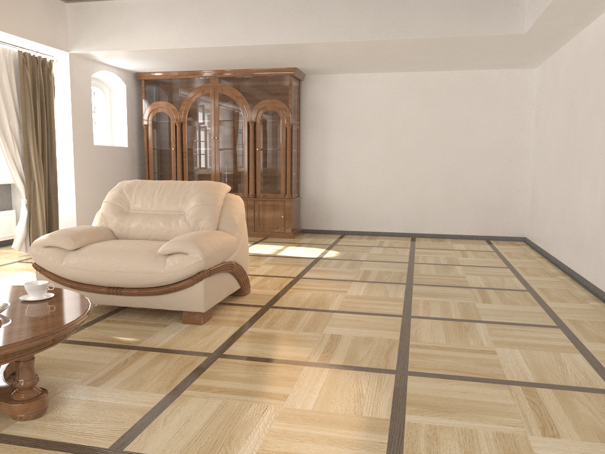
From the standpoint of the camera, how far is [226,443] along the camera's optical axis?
197 centimetres

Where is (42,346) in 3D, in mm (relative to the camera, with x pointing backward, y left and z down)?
(-2053, 1017, 466)

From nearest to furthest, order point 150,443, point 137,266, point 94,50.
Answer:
point 150,443 < point 137,266 < point 94,50

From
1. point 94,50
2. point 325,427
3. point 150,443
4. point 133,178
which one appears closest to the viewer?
point 150,443

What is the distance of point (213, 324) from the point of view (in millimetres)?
3398

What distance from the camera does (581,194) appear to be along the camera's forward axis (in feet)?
15.7

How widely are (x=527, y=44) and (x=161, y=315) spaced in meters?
4.61

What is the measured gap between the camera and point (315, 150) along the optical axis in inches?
301

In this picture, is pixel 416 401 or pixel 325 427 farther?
pixel 416 401

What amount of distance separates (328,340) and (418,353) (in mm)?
528

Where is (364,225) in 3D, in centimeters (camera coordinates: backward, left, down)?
(-762, -90, -2)

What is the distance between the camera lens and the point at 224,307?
3.81 m

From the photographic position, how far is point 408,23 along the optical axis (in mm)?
5278

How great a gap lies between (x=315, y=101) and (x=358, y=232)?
2.00 m

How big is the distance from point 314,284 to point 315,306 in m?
0.69

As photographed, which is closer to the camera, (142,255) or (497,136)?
(142,255)

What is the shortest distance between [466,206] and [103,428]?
6145mm

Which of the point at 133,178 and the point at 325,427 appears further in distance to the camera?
the point at 133,178

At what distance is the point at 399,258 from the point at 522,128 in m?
2.78

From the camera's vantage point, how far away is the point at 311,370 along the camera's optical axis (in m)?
2.67

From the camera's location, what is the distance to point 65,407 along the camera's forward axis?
2.25 m

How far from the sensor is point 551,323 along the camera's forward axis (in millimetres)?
3495

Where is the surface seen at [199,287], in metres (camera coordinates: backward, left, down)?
(-3.37, 0.66, 0.39)
